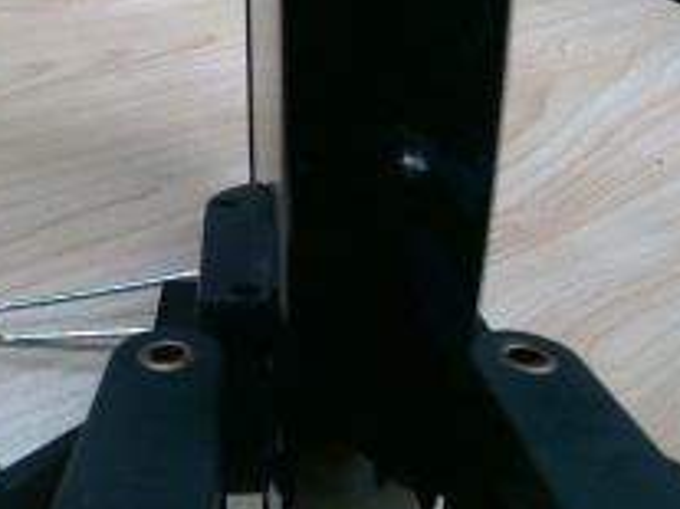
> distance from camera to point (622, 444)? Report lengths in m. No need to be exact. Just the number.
0.07
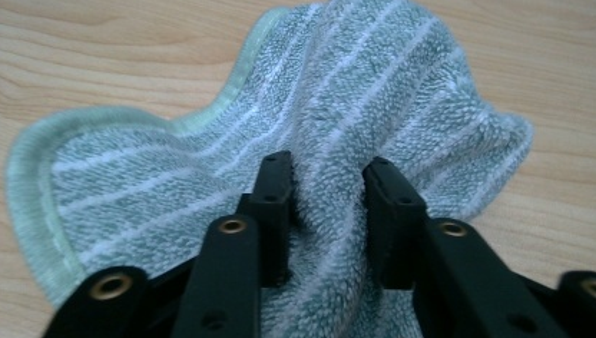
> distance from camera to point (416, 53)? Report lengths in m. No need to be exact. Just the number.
0.10
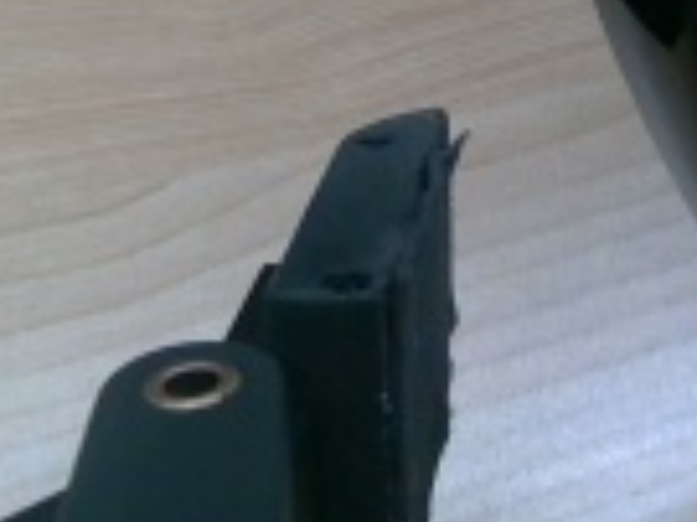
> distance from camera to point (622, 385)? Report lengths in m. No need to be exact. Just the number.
0.16
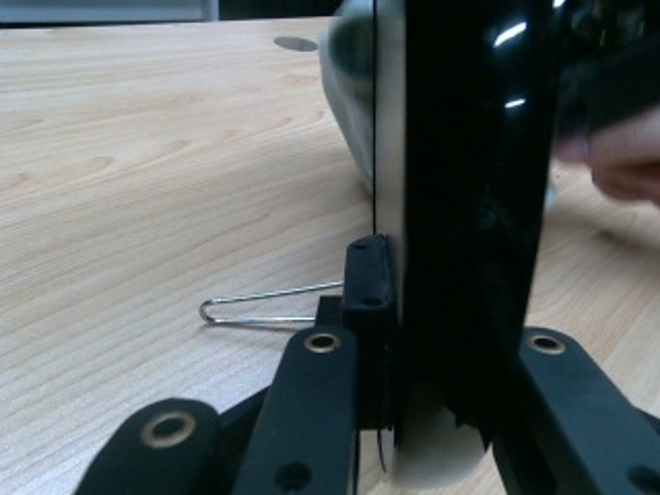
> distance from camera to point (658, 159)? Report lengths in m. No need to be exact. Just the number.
0.22
